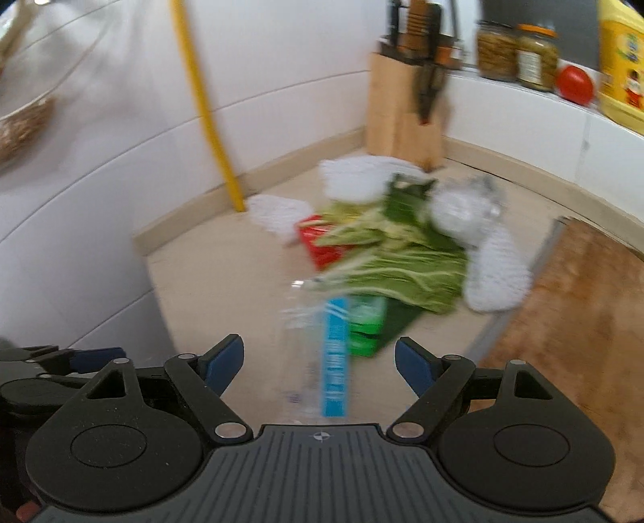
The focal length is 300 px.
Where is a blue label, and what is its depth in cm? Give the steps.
Position in the image: (334, 351)
Edges: (322, 357), (347, 357)
Size in pixels = 347 - 322 = 25 px
Physical size: about 2.0 cm
Distance from the camera = focal length * physical size / size in pixels = 300 * 2.0 / 25 = 24.0 cm
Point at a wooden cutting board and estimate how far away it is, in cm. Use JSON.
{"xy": [578, 327], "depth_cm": 20.0}
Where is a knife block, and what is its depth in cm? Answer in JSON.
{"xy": [397, 133], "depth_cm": 48.1}
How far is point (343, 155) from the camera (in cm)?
59.9
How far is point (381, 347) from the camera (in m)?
0.26
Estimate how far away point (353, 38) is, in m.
0.48
